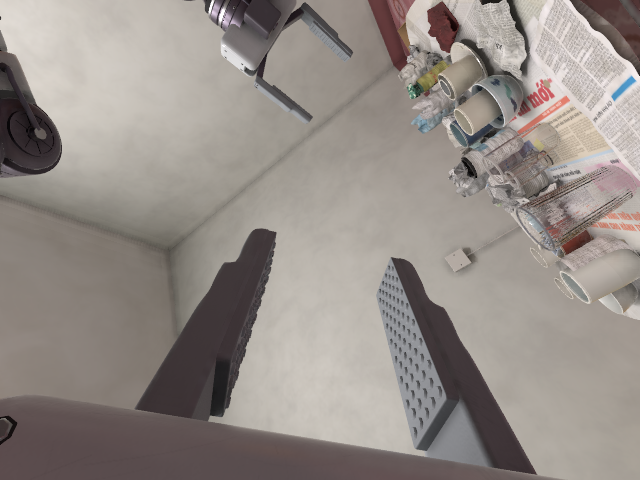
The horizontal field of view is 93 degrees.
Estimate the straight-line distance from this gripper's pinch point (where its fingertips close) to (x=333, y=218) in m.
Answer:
1.884

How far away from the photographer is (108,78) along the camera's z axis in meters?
1.657

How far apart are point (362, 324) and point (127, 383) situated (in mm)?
1535

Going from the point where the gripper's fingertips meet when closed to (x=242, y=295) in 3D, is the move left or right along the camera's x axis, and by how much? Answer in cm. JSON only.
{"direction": "left", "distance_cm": 2.7}

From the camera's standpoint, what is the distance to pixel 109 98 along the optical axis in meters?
1.732

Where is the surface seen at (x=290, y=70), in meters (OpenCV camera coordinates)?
(-0.192, -1.104, 1.971)

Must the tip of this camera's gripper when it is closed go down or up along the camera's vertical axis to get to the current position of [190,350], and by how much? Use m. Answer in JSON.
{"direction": "down", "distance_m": 0.017}

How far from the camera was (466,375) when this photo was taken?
78mm

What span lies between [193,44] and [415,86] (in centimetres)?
148.6

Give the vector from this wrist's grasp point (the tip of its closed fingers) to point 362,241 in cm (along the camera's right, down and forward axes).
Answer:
(25.6, 0.2, 170.6)

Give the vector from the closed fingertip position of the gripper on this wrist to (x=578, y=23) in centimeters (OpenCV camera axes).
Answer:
(31.6, -27.5, 22.9)

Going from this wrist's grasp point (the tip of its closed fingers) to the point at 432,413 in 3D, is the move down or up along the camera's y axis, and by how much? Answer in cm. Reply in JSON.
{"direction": "down", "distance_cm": 3.7}

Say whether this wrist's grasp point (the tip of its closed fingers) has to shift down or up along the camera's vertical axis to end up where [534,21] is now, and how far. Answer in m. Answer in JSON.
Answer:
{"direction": "up", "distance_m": 0.324}

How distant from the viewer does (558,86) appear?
47.7cm

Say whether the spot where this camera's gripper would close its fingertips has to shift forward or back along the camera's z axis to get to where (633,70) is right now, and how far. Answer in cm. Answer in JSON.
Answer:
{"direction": "forward", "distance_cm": 20.3}

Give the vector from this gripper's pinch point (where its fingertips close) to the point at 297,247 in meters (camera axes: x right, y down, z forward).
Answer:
(-0.160, 0.045, 1.951)

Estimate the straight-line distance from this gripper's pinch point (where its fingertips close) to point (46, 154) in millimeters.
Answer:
469

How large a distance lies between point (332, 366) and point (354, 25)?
2064 mm

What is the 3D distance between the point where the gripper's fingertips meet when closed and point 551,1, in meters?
0.493

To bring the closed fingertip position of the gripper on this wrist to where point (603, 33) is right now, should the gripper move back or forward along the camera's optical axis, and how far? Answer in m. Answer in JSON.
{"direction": "forward", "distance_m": 0.217}
